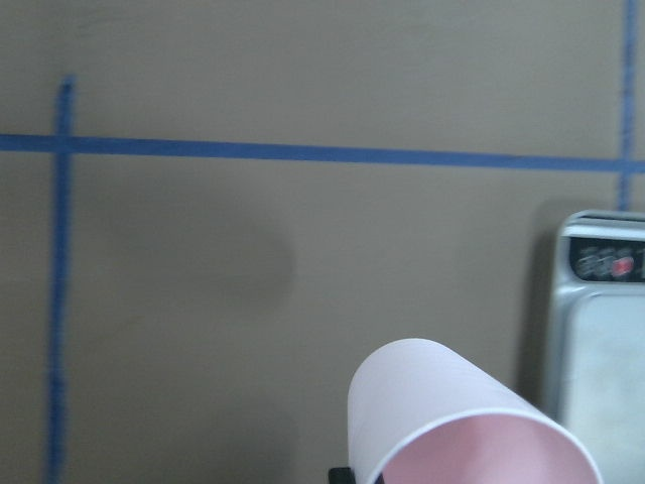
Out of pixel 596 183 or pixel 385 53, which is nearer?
pixel 385 53

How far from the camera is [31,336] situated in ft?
0.915

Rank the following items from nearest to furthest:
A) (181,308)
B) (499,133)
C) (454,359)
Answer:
1. (454,359)
2. (181,308)
3. (499,133)

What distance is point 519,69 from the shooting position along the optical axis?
0.320 meters

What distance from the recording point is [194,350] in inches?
11.55

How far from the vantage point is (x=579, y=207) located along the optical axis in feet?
1.085

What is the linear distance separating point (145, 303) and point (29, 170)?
0.102 metres

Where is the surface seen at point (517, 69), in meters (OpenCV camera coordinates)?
(0.133, -0.120, 0.320)

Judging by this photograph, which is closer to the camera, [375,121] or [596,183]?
[375,121]

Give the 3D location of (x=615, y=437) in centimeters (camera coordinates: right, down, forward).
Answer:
(21.5, 14.1, 34.3)

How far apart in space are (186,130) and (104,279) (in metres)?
0.104

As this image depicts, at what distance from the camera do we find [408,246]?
312 mm

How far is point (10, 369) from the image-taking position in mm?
277

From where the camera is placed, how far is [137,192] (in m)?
0.285

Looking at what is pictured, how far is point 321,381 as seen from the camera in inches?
12.15

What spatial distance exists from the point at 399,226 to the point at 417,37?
124 millimetres

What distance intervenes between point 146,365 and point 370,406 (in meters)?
0.171

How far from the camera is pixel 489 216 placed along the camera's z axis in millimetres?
319

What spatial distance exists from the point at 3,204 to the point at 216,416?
0.180 meters

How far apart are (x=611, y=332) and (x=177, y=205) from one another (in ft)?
1.032

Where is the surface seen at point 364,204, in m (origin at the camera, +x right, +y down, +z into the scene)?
(0.027, -0.027, 0.307)

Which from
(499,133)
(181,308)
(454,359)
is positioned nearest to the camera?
(454,359)

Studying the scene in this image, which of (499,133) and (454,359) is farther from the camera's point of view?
(499,133)
